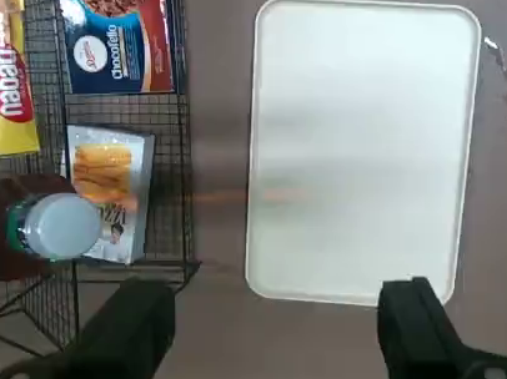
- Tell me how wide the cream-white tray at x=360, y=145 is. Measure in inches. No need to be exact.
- 11 inches.
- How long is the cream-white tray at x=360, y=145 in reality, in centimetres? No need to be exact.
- 39 centimetres.
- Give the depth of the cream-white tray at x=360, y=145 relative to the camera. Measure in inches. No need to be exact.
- 24 inches.
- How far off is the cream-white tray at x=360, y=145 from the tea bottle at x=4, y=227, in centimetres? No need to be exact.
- 39 centimetres.
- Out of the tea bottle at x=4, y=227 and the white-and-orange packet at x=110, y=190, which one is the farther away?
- The white-and-orange packet.
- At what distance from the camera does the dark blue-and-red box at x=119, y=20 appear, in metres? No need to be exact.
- 0.53 metres.
